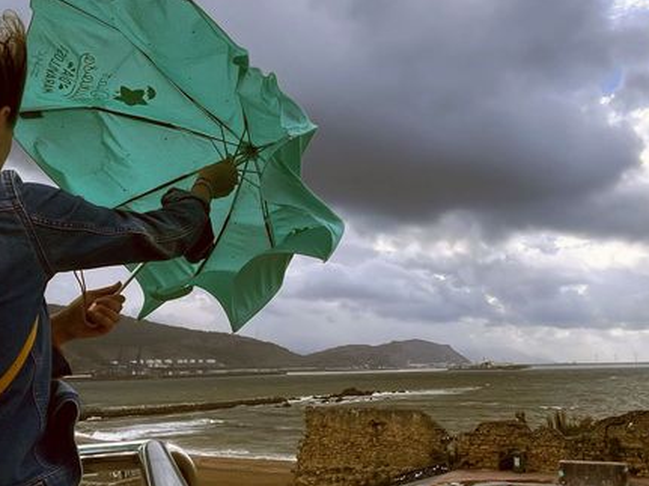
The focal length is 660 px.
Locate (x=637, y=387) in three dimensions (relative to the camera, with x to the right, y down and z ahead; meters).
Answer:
(37.31, 17.18, 73.27)

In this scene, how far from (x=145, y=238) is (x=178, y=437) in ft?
143

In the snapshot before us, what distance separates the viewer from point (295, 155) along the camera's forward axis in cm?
183

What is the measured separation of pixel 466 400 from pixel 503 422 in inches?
1633

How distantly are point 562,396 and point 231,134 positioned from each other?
67.3m

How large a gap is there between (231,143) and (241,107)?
100 millimetres

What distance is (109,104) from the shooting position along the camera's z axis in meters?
1.91

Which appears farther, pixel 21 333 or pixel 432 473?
pixel 432 473

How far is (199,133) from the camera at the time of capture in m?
1.86

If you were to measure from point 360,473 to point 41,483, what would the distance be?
1957 centimetres

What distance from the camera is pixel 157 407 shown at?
216ft

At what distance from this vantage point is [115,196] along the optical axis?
1.83m

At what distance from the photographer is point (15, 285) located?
0.98 meters

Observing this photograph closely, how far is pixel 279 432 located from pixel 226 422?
9595 millimetres

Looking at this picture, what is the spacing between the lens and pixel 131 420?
5513 cm

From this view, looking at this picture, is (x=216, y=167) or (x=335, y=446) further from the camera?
(x=335, y=446)

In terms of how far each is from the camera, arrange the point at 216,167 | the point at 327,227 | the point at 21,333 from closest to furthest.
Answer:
the point at 21,333 → the point at 216,167 → the point at 327,227

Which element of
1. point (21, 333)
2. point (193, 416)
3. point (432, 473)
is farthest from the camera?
point (193, 416)

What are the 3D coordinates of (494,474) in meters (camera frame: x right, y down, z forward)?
(5.04, 6.82, 18.43)

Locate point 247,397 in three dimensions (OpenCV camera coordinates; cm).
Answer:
(-854, 1832, 7736)

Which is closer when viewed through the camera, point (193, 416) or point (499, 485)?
point (499, 485)

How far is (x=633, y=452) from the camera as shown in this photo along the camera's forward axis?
18.1 m

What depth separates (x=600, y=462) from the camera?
16735mm
